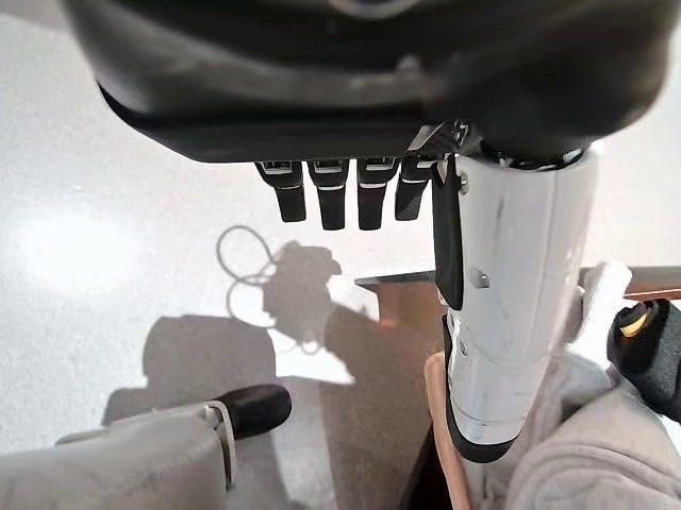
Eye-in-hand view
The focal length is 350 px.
Input: Depth reading at point (x=26, y=159)?
A. 427 cm
B. 208 cm
C. 101 cm
D. 49 cm
Output: D
Input: Estimate the camera's range to point (x=394, y=483).
A. 28 cm
B. 48 cm
Output: B
Input: Depth estimate for point (x=337, y=332), please.
A. 53 cm
B. 31 cm
C. 89 cm
Output: A
Input: Point (x=96, y=317) is how far from point (x=26, y=159)?
A. 56 cm
B. 26 cm
C. 83 cm
D. 38 cm
Output: B
Input: How far off is point (x=57, y=126) from whoever took this picture?
A. 52 cm
B. 73 cm
Output: A
